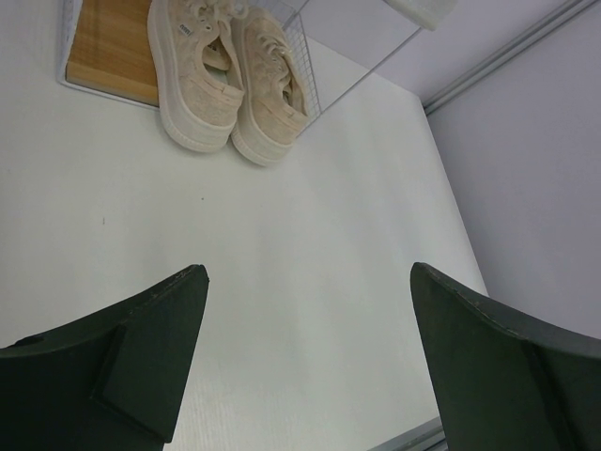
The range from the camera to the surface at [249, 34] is 49 centimetres.
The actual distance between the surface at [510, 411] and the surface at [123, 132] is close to 42 centimetres.
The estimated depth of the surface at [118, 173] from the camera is 37 centimetres.
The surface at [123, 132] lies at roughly 39 centimetres from the camera.
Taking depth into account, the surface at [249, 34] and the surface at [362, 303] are 40 centimetres apart.
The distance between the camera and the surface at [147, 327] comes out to 10 centimetres.
